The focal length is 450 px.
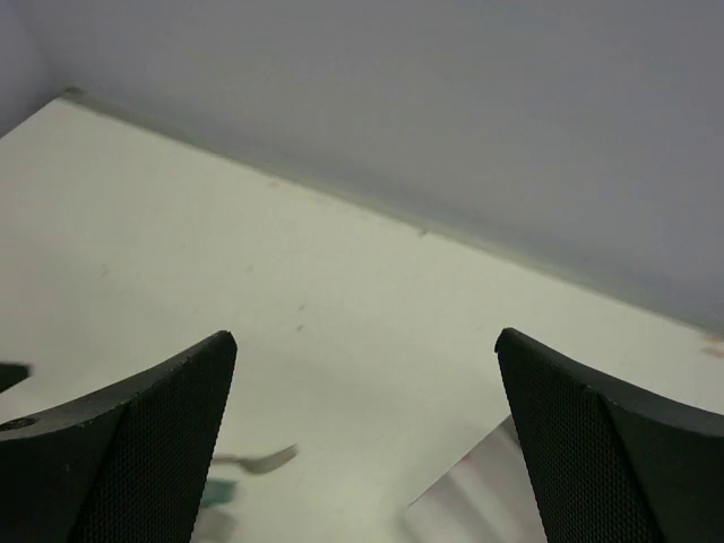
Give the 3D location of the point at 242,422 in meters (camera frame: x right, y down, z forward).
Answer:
(-0.139, 0.156, 0.480)

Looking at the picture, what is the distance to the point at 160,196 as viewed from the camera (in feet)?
2.118

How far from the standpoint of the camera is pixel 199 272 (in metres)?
0.580

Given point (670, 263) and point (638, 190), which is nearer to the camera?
point (638, 190)

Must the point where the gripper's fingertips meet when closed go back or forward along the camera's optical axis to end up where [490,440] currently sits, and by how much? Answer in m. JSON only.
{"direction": "forward", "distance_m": 0.241}

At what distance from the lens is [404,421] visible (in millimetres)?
494

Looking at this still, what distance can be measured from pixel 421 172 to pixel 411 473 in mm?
367

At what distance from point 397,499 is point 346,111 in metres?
0.451

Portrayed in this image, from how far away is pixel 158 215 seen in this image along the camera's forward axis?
0.627 metres

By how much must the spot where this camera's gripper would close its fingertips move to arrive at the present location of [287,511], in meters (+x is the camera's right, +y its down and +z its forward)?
(-0.081, 0.212, 0.286)

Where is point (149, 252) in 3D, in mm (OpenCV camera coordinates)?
(-295, -34, 591)

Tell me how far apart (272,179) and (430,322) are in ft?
1.084

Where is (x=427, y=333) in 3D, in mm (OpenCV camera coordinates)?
(70, 68, 557)

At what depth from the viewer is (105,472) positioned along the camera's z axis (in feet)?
0.255

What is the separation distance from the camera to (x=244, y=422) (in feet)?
1.574

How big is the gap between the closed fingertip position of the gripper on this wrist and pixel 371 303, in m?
0.425

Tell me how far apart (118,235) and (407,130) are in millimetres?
413

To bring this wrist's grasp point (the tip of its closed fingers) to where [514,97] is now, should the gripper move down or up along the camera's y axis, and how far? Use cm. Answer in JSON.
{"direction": "up", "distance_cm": 20.6}

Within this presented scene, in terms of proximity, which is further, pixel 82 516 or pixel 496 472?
pixel 496 472

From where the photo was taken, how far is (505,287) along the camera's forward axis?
604mm

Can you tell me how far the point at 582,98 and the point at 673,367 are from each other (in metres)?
0.360

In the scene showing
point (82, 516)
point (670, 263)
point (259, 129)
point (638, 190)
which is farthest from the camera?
point (259, 129)

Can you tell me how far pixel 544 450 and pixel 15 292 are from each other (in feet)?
2.123

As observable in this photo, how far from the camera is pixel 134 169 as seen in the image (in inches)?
26.46

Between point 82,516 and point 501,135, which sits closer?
point 82,516

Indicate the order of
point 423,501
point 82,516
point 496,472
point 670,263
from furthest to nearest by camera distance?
point 670,263, point 423,501, point 496,472, point 82,516

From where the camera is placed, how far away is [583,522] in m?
0.094
